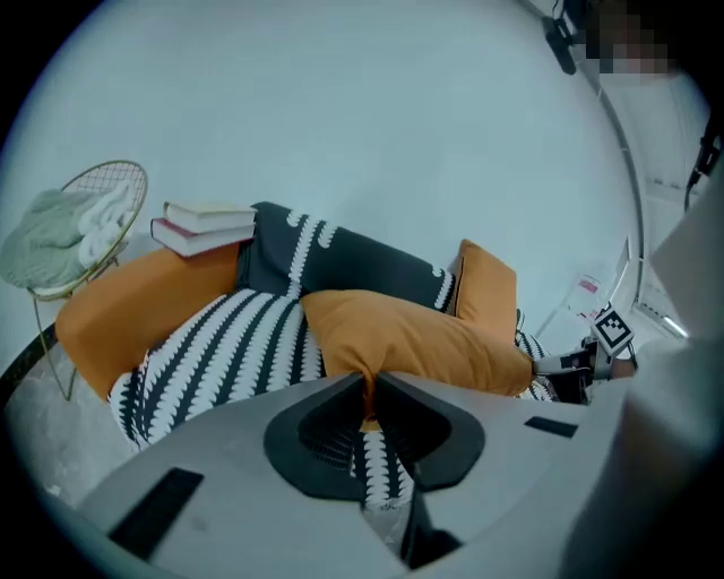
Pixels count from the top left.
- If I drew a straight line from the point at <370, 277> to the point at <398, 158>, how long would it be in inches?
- 18.0 in
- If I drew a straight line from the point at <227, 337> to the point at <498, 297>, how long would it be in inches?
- 36.3 in
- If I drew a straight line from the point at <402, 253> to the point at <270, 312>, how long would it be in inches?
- 20.2 in
